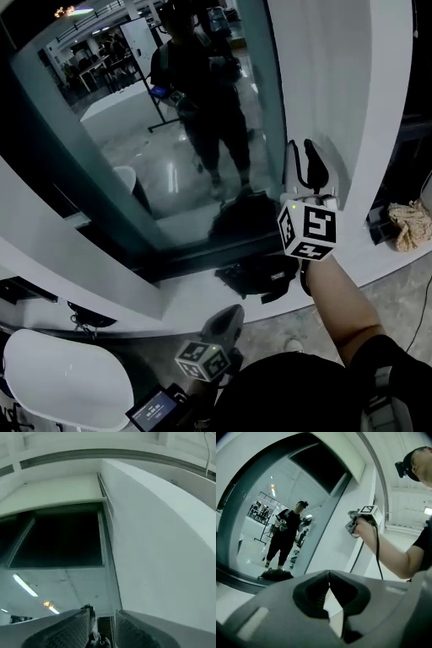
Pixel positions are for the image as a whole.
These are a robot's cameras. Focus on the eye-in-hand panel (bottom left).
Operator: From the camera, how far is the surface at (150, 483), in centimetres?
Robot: That's 19.0 centimetres.
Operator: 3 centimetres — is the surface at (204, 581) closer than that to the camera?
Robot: No
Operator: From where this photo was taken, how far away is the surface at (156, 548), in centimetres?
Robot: Depth: 15.0 centimetres.
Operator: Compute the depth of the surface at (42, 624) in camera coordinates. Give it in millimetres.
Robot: It's roughly 55 millimetres from the lens.
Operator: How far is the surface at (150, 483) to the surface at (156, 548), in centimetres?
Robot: My estimate is 11.9 centimetres.
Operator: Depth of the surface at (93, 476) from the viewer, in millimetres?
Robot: Around 927 millimetres.
